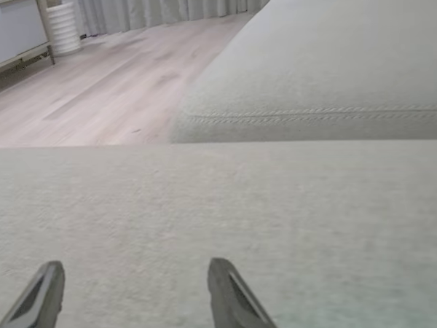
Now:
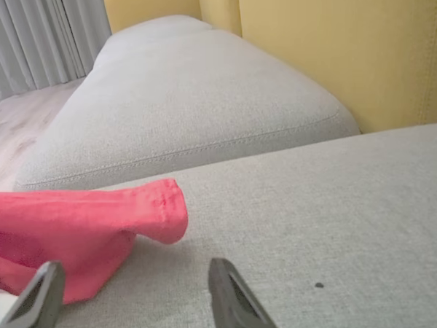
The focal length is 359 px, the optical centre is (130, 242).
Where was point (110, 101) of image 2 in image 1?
[329, 22]
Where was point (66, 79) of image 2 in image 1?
[224, 13]
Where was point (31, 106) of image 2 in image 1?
[180, 38]
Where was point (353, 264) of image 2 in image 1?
out of view
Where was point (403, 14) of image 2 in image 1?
out of view
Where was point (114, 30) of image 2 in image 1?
out of view
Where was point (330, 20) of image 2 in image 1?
out of view
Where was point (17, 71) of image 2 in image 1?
out of view
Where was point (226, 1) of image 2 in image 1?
out of view
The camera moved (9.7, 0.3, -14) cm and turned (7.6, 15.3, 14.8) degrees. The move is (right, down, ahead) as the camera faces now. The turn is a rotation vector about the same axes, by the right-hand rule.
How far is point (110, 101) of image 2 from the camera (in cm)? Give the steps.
In image 1: (329, 22)
Lens distortion: too large to triangulate
Depth by eye ≈ 71.5 cm
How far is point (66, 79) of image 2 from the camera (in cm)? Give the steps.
In image 1: (224, 13)
Lens distortion: small
With the camera's turn undone = (224, 13) rotated by (-7.6, -15.3, -14.8) degrees = (74, 74)
Shift in x = 74 − 66 = 8 px, too small to triangulate
Depth by eye ≈ 349.6 cm
